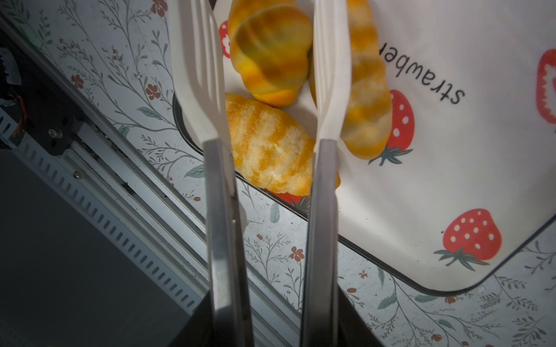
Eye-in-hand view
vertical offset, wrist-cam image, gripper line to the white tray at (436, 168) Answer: 4mm up
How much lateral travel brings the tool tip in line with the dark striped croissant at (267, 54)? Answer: 4mm to the left
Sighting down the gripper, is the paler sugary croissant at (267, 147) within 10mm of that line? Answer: no
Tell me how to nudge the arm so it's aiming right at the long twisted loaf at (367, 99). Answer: 72mm to the right; 65mm up
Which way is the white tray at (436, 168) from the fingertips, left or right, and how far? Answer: 156mm to the right
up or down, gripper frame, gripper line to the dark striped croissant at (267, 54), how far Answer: 94mm up
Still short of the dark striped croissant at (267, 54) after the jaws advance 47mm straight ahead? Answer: yes
